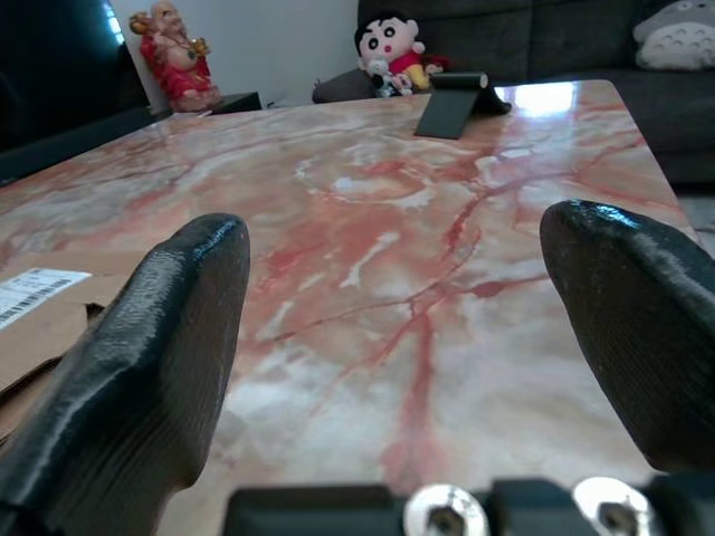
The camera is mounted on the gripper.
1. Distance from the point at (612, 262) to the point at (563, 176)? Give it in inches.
13.8 in.
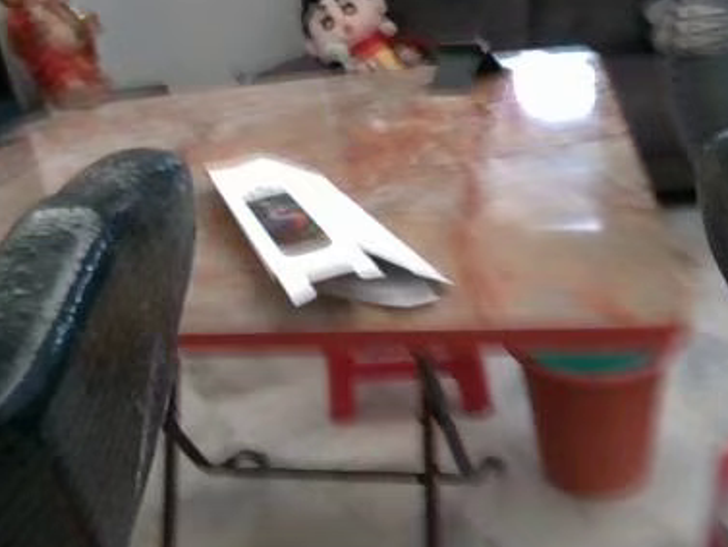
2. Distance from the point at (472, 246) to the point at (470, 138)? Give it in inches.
11.1 in.
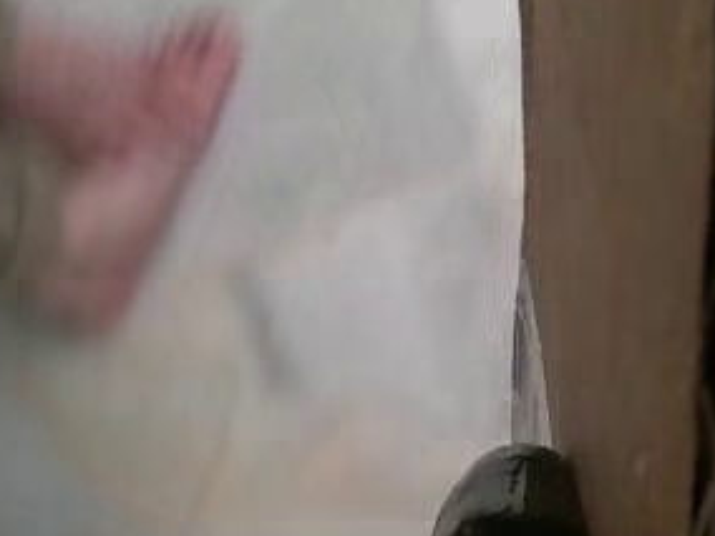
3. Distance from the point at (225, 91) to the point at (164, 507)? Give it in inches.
12.6 in.
